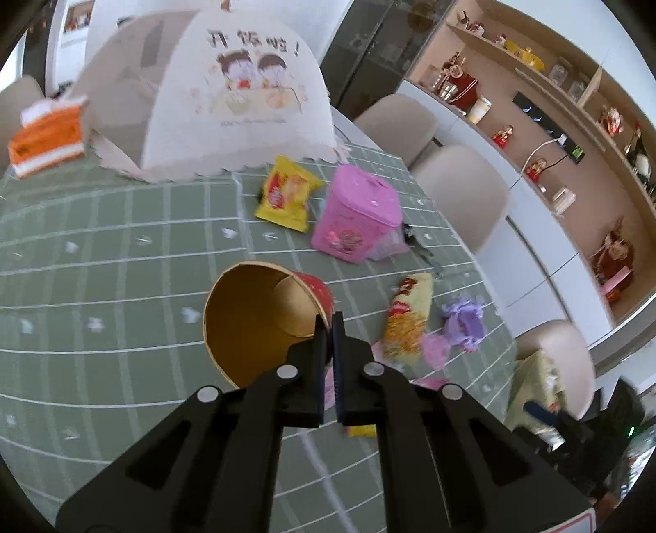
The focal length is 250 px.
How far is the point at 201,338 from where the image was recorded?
19.5cm

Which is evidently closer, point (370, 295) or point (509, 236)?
point (370, 295)

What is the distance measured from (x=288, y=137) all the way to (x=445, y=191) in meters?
0.743

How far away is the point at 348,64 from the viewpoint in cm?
136.4

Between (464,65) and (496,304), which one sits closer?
(496,304)

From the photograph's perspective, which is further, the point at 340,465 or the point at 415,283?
the point at 415,283

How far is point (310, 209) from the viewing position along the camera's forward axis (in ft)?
1.148

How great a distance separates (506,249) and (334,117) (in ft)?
3.000

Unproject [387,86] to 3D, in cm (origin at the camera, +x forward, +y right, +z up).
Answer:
(121.1, 37.1, 104.7)

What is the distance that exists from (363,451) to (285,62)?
1.778 ft

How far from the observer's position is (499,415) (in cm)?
26.2

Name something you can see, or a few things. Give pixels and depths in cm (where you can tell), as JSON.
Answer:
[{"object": "yellow snack bag", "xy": [287, 195], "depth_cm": 32.7}, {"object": "orange tissue box", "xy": [49, 135]}, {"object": "red paper cup", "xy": [263, 320], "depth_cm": 14.3}, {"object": "green checked tablecloth", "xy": [123, 287], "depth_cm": 18.2}]

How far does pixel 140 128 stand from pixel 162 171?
16.5 cm

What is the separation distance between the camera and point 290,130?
0.390 metres

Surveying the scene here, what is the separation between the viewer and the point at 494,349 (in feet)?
1.119

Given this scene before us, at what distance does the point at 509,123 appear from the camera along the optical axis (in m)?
0.937

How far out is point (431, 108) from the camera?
1.044 meters

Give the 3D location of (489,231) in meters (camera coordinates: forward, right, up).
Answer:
(0.838, 0.644, 0.116)
